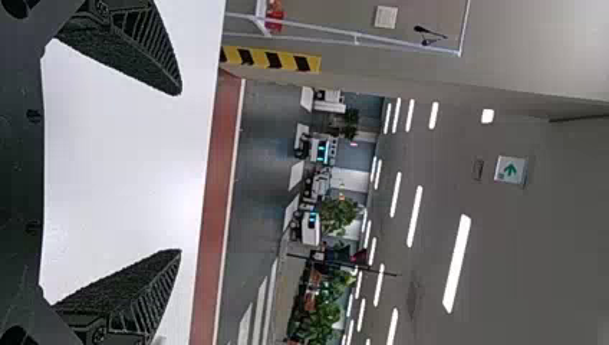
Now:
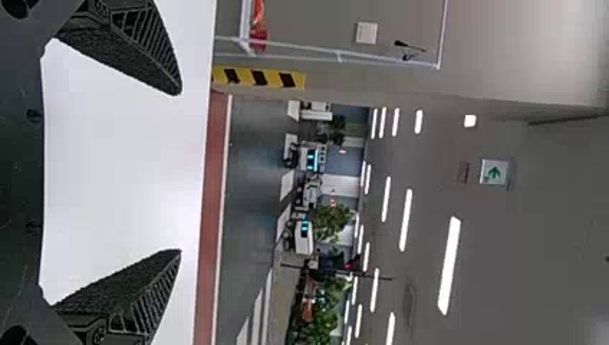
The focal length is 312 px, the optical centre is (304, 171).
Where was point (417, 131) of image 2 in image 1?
[431, 126]
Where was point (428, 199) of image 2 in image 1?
[439, 196]
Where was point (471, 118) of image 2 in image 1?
[489, 113]
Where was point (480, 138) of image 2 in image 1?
[497, 135]
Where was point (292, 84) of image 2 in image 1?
[307, 67]
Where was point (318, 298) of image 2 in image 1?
[321, 290]
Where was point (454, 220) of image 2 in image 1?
[465, 219]
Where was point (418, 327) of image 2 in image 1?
[421, 323]
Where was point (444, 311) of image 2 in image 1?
[449, 309]
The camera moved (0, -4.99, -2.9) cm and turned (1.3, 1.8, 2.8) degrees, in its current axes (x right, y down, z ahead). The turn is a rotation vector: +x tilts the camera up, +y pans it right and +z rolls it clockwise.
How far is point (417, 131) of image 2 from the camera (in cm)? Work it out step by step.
Same point in image 1: (431, 126)
Lens distortion: small
Corrected for the turn = (431, 126) rotated by (-1.3, -1.8, -2.8) degrees = (417, 128)
Parallax in y = 128 - 131 = -3 px, too small to triangulate
Depth ≈ 632.8 cm
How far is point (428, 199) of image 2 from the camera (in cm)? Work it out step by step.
Same point in image 1: (439, 196)
Lens distortion: small
Corrected for the turn = (439, 196) rotated by (-1.3, -1.8, -2.8) degrees = (429, 196)
Parallax in y = 196 - 199 = -3 px, too small to triangulate
Depth ≈ 517.9 cm
